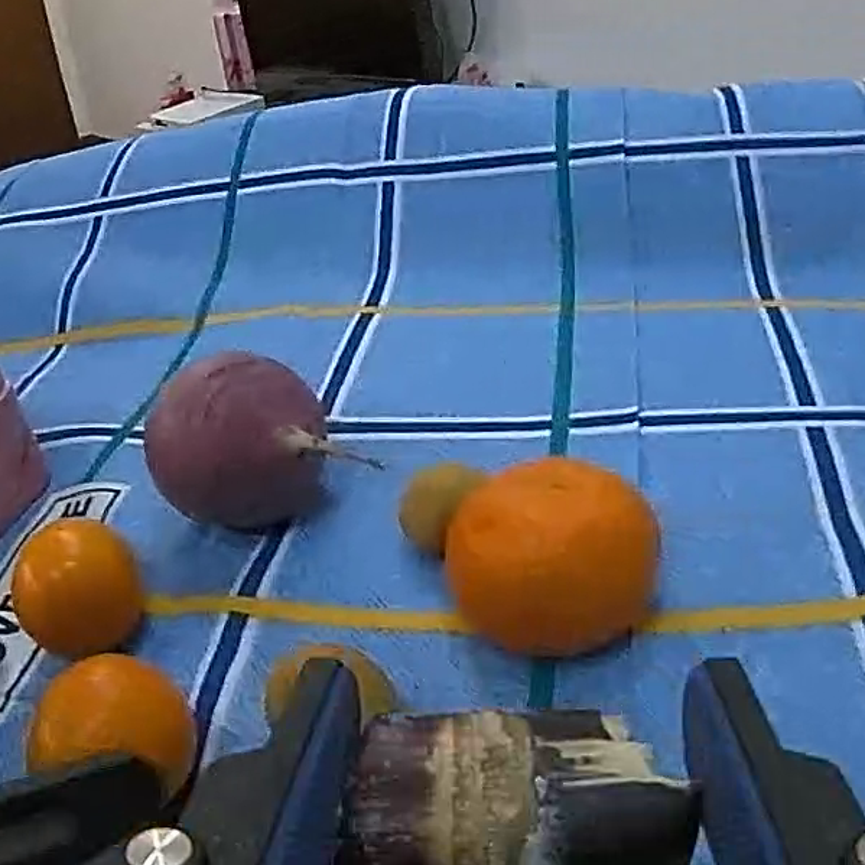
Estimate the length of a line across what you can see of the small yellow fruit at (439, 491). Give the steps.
Actual size ≈ 2.4 cm
Opposite edges: (410, 541), (458, 462)
Size in pixels = √((458 - 410)² + (541 - 462)²) = 92 px
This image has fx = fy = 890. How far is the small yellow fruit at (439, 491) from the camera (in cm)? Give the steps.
Distance from the camera = focal length · actual size / size in pixels = 890 · 2.4 / 92 = 23.2 cm
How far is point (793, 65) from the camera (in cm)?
127.2
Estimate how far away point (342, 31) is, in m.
1.844
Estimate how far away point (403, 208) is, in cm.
37.4
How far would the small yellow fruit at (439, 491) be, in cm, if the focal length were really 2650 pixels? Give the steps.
Distance from the camera = focal length · actual size / size in pixels = 2650 · 2.4 / 92 = 69.1 cm
